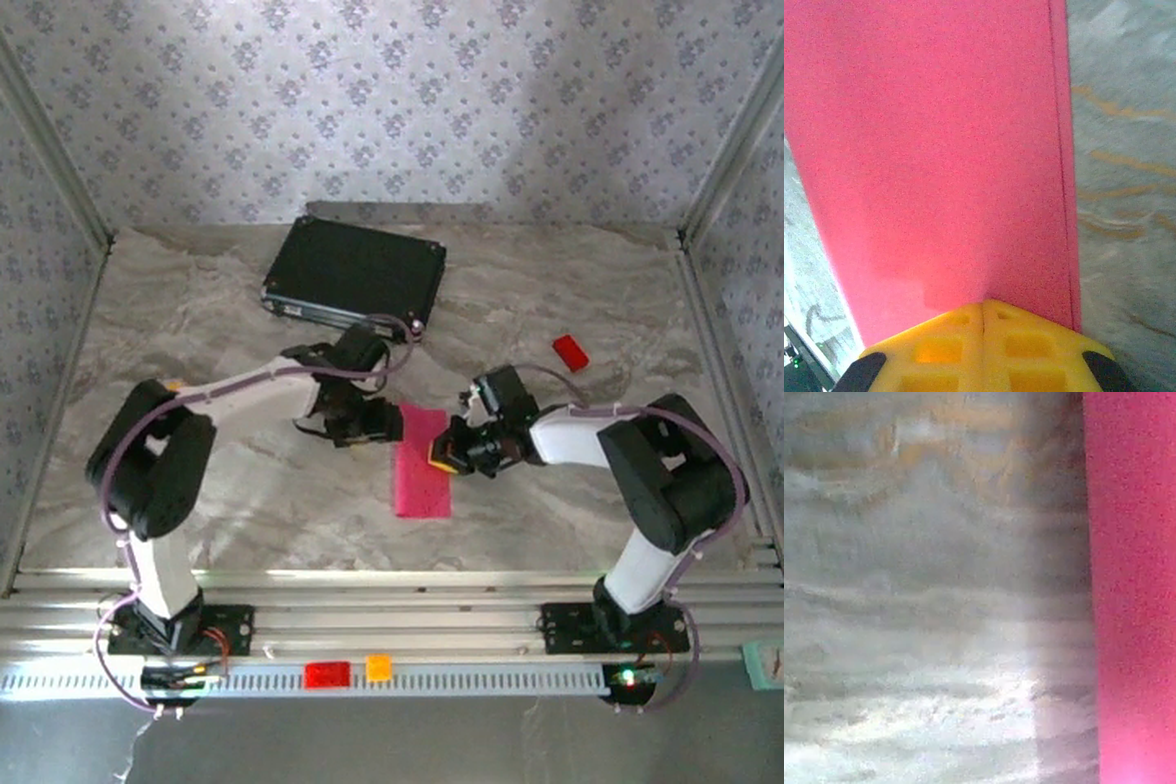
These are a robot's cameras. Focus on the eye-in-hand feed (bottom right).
### I want to know how far the point at 1169,758 is from the camera. No need to be exact.
12 cm.

### how far away is the point at 815,774 from the point at 1169,758
No need to be exact.
7 cm.

### Quick one: depth of the point at 821,429? No need to be exact.
10 cm.

### How far does the point at 990,658 lie from the point of view of this shot? No need to be exact.
12 cm.

